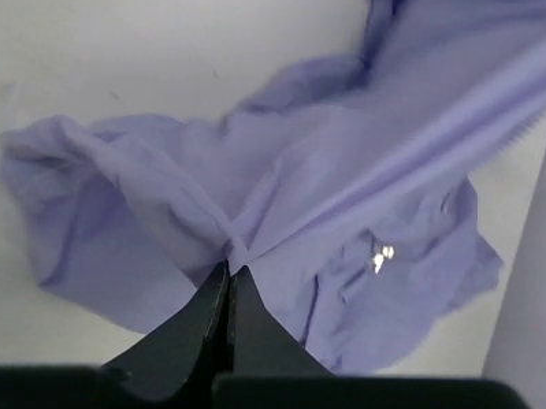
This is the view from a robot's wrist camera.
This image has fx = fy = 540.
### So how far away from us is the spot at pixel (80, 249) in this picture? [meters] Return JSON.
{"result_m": 0.301}

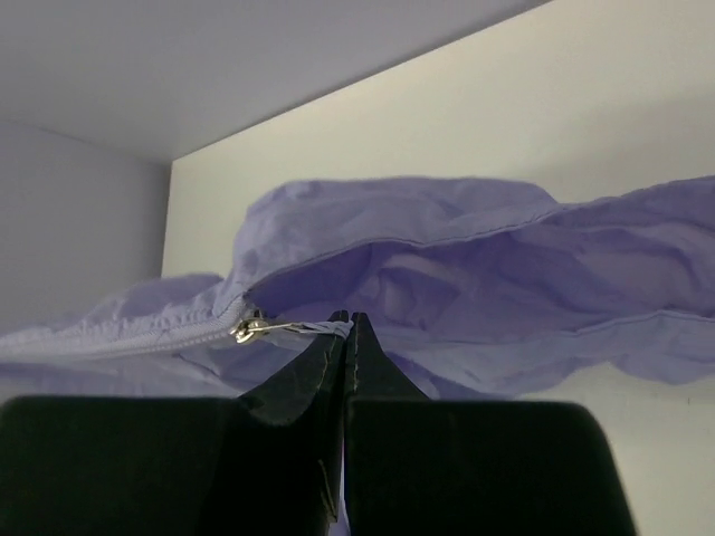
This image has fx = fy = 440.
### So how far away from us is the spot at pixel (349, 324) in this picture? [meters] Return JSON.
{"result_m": 0.127}

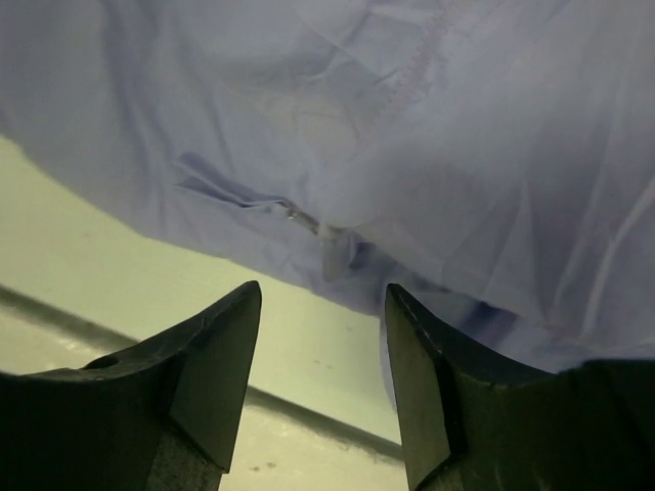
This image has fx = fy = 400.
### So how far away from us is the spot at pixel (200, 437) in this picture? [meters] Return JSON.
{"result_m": 0.090}

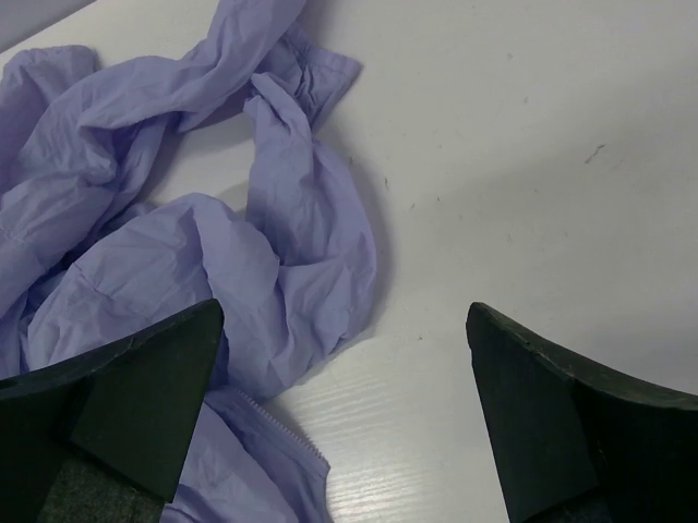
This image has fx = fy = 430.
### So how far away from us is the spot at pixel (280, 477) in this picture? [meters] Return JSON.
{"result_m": 0.299}

